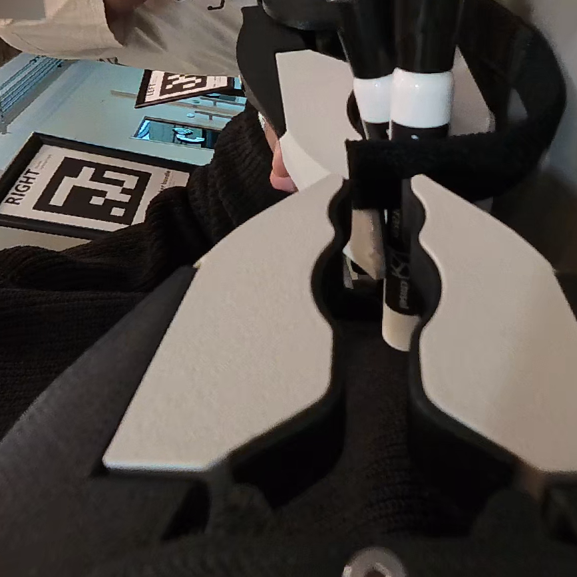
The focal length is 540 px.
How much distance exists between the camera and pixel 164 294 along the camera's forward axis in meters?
0.096

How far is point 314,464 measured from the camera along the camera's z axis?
7.8cm

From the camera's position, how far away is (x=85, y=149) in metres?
1.062

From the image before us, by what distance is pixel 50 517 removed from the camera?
0.069m

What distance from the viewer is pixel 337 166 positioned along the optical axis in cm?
15.9

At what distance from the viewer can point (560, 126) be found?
0.485 feet

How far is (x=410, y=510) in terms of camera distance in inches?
9.24

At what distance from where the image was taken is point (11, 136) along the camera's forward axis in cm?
470.1

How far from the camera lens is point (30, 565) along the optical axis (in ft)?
0.213
